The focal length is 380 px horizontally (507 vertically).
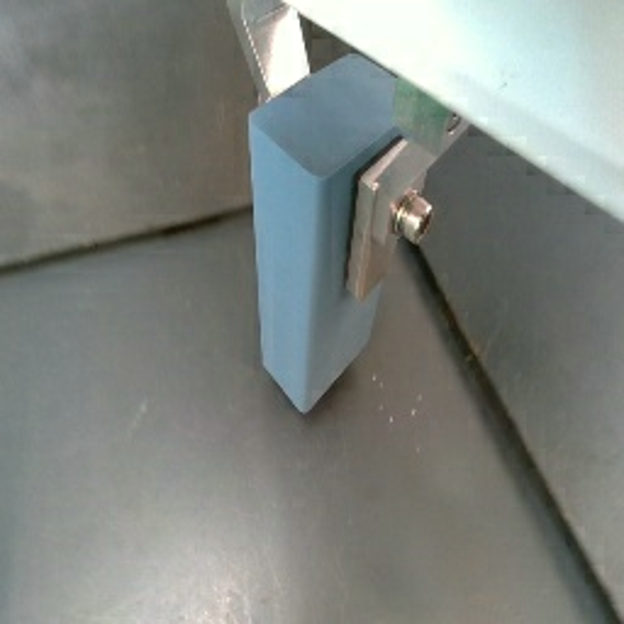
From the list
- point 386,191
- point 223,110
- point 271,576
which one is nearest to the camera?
point 386,191

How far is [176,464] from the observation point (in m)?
0.181

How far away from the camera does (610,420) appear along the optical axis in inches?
6.46

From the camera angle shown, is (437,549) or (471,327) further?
(471,327)

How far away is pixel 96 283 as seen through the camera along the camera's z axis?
0.228m

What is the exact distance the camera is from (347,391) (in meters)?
0.204

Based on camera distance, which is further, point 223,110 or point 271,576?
point 223,110

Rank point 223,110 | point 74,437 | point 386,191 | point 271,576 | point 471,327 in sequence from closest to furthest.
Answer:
point 386,191
point 271,576
point 74,437
point 471,327
point 223,110

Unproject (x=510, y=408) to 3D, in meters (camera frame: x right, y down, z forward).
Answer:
(0.103, 0.035, 0.189)

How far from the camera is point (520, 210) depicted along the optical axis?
0.671ft

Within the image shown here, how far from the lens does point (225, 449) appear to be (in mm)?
186

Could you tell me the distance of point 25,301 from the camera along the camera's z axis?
8.66 inches

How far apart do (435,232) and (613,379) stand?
0.106 m

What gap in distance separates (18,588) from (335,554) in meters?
0.131

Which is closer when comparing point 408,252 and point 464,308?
point 464,308

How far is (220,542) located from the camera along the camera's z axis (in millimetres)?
167

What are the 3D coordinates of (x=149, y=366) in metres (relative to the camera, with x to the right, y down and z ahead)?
(-0.083, 0.021, 0.204)

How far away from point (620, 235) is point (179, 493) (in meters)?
0.223

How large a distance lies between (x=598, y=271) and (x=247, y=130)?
202 mm

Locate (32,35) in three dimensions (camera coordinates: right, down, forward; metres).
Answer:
(-0.150, -0.115, 0.208)

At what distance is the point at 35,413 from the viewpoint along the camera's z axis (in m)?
0.189

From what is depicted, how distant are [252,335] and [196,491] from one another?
0.070m

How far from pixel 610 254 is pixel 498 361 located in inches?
2.40
